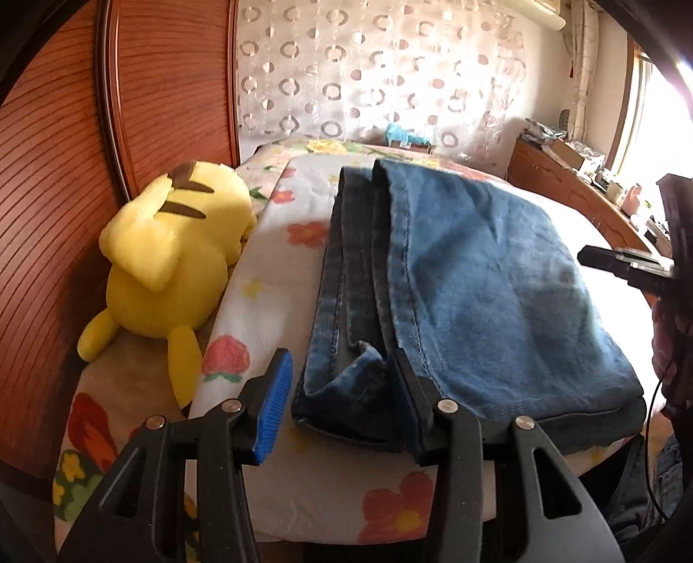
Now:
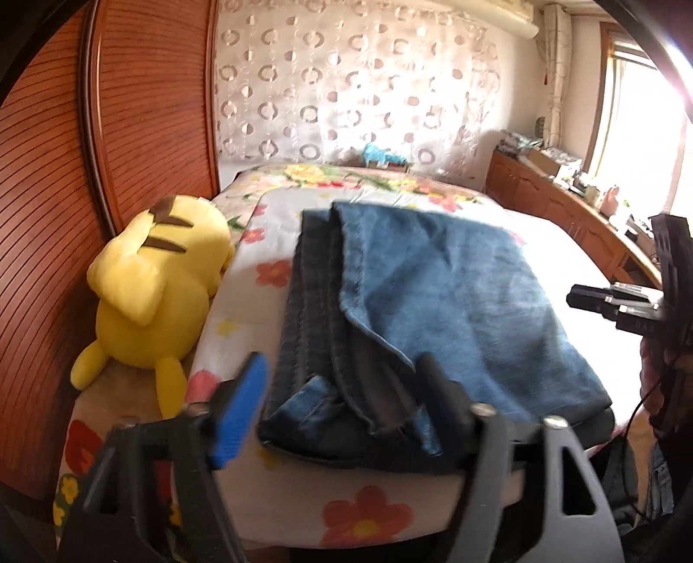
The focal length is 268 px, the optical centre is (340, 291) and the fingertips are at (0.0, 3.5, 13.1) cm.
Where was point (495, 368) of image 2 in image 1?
[543, 345]
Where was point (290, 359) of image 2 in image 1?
[329, 324]
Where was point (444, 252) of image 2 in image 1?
[489, 222]
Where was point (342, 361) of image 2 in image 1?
[391, 329]
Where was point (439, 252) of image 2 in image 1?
[485, 221]
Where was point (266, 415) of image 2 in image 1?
[307, 388]
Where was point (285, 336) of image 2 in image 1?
[323, 299]
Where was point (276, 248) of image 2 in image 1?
[308, 210]
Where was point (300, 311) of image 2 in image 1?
[339, 272]
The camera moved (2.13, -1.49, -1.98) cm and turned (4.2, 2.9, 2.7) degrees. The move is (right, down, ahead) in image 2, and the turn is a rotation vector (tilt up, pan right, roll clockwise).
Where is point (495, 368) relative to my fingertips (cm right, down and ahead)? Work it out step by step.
Same point in image 1: (543, 345)
Lens distortion: too large to triangulate
Estimated depth ~ 16.8 cm
Right of the camera ~ 11.4 cm
Down from the camera ~ 5.7 cm
Offset = (right, down, depth) - fingertips = (11.4, 5.7, 16.8) - (0.0, 3.5, 13.1) = (11.4, 2.2, 3.7) cm
Between the fingers? no
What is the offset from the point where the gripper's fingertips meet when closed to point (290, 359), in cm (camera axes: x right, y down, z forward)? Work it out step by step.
Same point in image 1: (329, 324)
Lens distortion: too large to triangulate
Estimated depth ~ 18.5 cm
Right of the camera ~ -3.6 cm
Down from the camera ~ 4.9 cm
Offset = (right, down, depth) - fingertips = (-3.6, 4.9, 18.5) - (0.0, 3.5, 13.1) = (-3.6, 1.4, 5.4) cm
Between the fingers? no
